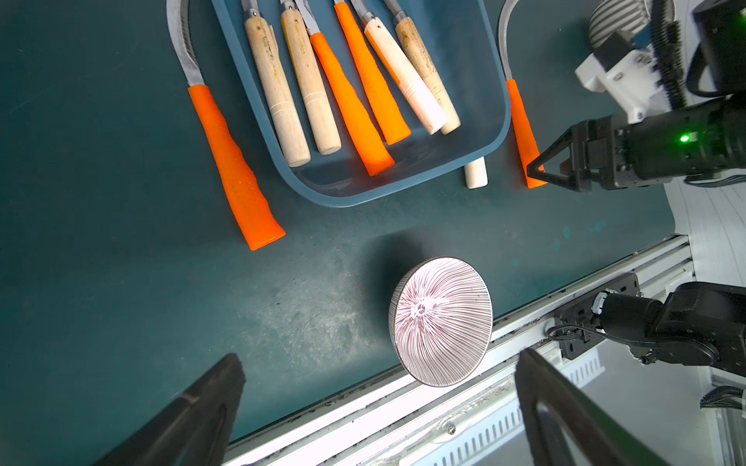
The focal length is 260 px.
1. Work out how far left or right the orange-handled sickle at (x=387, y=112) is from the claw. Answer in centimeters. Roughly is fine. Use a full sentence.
Lining my fingers up with the orange-handled sickle at (x=387, y=112) takes a sideways move of 2cm right.
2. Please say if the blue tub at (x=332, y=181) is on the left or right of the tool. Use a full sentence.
Relative to the gripper, the blue tub at (x=332, y=181) is on the left.
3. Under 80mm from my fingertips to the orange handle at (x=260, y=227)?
no
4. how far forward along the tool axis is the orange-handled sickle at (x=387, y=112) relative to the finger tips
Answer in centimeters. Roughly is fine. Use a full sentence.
The forward offset of the orange-handled sickle at (x=387, y=112) from the gripper's fingertips along the tool axis is 23cm.
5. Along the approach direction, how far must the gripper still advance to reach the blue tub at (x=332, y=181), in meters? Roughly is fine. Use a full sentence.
Along the gripper's pointing direction, the blue tub at (x=332, y=181) lies ahead of the fingertips by 0.20m.
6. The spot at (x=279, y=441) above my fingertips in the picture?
No.
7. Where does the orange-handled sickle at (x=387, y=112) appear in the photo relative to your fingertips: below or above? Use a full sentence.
In the photo, the orange-handled sickle at (x=387, y=112) is above the fingertips.
